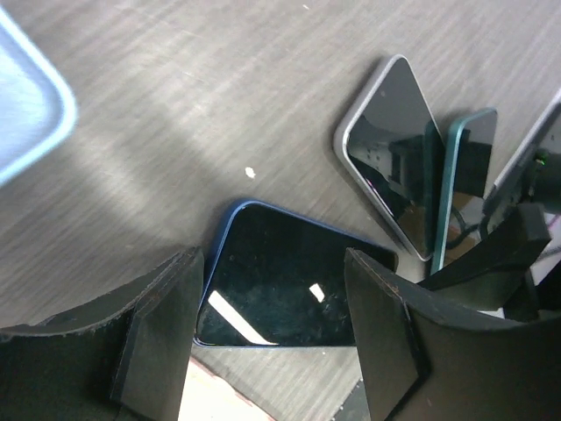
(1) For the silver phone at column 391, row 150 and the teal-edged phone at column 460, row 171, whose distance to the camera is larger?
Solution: The teal-edged phone.
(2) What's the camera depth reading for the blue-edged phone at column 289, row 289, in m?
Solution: Around 0.18 m.
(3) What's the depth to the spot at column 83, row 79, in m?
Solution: Around 0.11 m.
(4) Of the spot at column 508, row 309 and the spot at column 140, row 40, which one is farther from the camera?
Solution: The spot at column 508, row 309.
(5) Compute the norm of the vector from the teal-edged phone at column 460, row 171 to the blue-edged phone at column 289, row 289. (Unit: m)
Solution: Around 0.16 m.
